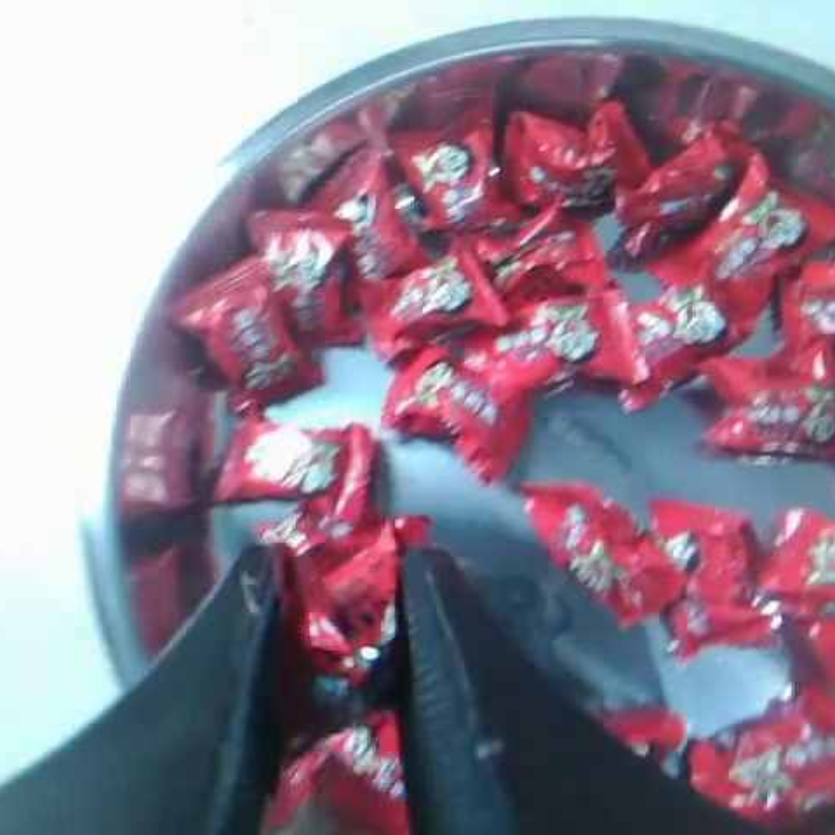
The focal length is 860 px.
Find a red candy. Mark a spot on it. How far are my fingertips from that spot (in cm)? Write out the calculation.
Where the fingertips would meet: pixel (346, 609), depth ≈ 12.0 cm
Red candy: pixel (590, 534), depth ≈ 21.7 cm
Forward = object depth - fingertip depth = 21.7 - 12.0 = 9.7 cm
Right of the fingertips ≈ 6.1 cm
Down from the fingertips ≈ 0.7 cm
Distance = sqrt(forward^2 + right^2 + down^2) = sqrt(9.7^2 + 6.1^2 + 0.7^2) = 11.5 cm
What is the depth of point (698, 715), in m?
0.210
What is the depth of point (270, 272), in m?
0.229
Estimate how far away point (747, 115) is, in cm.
21.8
